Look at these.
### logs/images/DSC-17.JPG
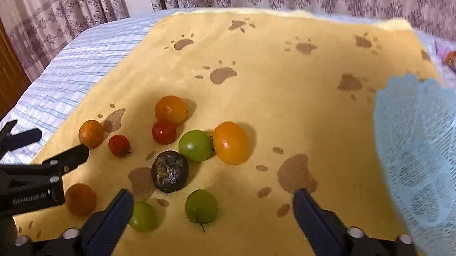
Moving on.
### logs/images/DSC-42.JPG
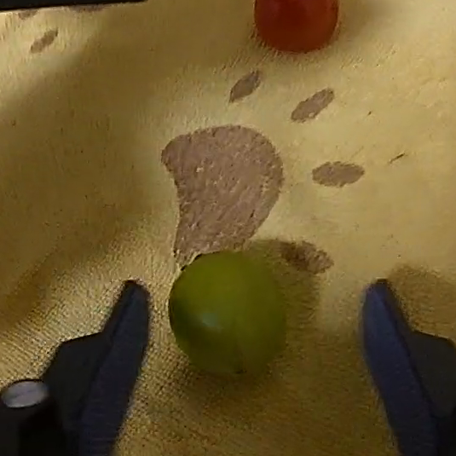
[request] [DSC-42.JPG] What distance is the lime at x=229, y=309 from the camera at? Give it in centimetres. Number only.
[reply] 11.2
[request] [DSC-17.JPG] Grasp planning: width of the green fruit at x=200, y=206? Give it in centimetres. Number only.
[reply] 3.0
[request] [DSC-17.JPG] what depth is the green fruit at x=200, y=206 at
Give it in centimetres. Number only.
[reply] 15.9
